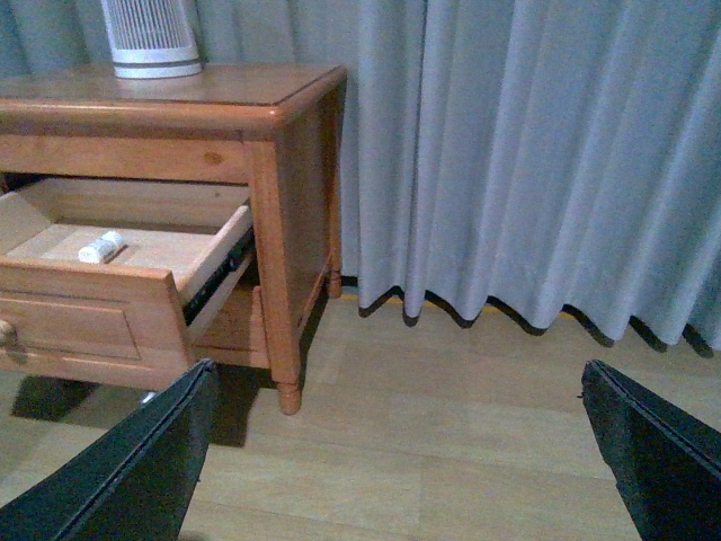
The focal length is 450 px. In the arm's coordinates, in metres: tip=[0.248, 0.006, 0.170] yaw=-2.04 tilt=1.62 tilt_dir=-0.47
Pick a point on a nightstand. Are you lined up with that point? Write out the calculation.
Nightstand: pixel (272, 113)
Where the gripper would land if lowered straight down: below the image
Offset right in the image ≈ -0.104 m
Offset up in the image ≈ 0.418 m
Image right, in the arm's axes = (cos(yaw), sin(yaw)) = (cos(-2.04), sin(-2.04)) = (-0.452, -0.892)
Image up, in the arm's axes = (-sin(yaw), cos(yaw)) = (0.892, -0.452)
Move = offset right × image right + offset up × image up = -0.104 × (-0.452, -0.892) + 0.418 × (0.892, -0.452) = (0.420, -0.096) m
Goal = tip + move = (0.248, 0.006) + (0.420, -0.096) = (0.668, -0.090) m
Length of the move = √(0.420² + (-0.096)²) = 0.431 m
Lined up (within 0.02 m)? 0.431 ≥ 0.02, so no
